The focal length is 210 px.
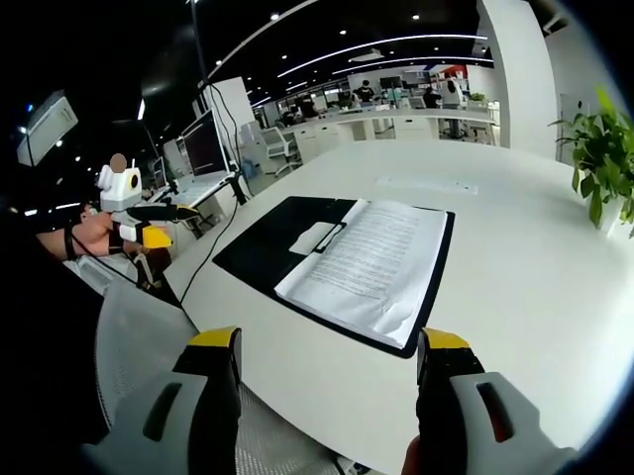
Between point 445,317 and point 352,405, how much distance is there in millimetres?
156

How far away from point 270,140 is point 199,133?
2872mm

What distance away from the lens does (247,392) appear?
7.94 inches

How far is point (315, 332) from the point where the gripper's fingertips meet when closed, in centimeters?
14.9

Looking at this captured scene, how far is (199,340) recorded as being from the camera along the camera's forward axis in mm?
69

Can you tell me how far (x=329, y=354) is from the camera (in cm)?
23.0

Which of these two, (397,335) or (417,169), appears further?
(417,169)

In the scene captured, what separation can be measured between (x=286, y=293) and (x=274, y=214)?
0.319m

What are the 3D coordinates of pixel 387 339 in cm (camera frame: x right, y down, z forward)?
(7.3, 11.5, 21.8)

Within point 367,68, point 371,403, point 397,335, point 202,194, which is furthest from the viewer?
point 367,68

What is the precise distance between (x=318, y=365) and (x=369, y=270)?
15.7 cm

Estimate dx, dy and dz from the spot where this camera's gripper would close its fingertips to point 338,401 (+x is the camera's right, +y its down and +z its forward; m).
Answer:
(0.010, 0.112, 0.053)

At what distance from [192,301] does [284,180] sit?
0.610 metres

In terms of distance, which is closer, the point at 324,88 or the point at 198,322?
the point at 198,322

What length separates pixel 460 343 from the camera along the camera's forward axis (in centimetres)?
6.7

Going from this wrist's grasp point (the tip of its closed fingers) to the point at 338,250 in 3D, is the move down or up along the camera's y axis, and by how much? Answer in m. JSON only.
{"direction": "up", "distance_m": 0.046}

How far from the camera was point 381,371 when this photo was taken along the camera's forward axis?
19.6 cm

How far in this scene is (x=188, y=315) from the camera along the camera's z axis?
0.339m

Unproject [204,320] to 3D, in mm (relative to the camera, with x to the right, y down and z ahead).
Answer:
(-222, 144, 319)

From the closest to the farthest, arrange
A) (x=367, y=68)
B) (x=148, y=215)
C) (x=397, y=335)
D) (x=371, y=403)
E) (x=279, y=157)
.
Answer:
1. (x=371, y=403)
2. (x=397, y=335)
3. (x=148, y=215)
4. (x=279, y=157)
5. (x=367, y=68)

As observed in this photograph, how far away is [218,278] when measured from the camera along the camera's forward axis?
40.8cm

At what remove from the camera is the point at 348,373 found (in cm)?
20.4

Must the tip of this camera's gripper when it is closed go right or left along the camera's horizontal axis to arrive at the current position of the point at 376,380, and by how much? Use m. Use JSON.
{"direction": "right", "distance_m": 0.053}

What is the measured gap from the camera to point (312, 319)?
0.279 m

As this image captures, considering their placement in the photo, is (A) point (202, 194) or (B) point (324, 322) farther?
(A) point (202, 194)

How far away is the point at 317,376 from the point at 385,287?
149mm

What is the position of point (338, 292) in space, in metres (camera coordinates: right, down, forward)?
(0.018, 0.072, 0.291)
